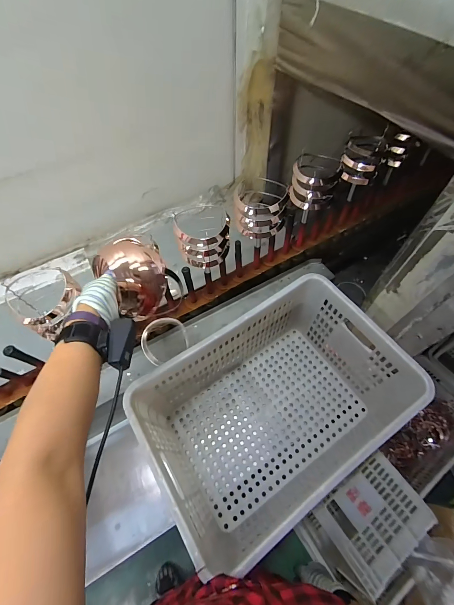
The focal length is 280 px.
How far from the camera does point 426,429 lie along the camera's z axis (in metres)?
1.237

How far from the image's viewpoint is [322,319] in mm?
750

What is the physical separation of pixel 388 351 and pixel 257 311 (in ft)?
0.951

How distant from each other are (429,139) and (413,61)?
0.112m

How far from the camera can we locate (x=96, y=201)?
864 mm

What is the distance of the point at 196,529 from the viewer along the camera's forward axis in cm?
48.9

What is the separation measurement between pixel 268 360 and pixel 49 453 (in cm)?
66.9

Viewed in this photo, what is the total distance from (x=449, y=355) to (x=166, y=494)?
5.182 ft

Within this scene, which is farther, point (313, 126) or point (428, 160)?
point (313, 126)

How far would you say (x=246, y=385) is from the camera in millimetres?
815

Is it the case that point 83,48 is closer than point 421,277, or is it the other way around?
point 421,277

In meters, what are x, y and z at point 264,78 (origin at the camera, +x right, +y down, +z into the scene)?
(0.091, -0.544, 0.679)

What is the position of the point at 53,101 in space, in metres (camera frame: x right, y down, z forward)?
(-0.449, -0.521, 0.723)

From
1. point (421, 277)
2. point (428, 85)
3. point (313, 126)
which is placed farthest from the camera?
point (313, 126)

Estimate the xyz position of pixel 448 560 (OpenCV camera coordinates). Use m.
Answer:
(0.650, 0.755, 0.818)

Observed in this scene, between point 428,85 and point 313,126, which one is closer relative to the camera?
point 428,85

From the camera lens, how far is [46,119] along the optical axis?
0.741m

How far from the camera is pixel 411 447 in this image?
1.226 m

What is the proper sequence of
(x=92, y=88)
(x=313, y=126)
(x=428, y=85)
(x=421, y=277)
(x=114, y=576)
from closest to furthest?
(x=428, y=85) < (x=421, y=277) < (x=92, y=88) < (x=313, y=126) < (x=114, y=576)

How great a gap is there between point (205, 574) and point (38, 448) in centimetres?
33.9

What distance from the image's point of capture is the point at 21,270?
0.861 meters

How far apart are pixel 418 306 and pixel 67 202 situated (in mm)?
976

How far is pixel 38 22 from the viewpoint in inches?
24.74
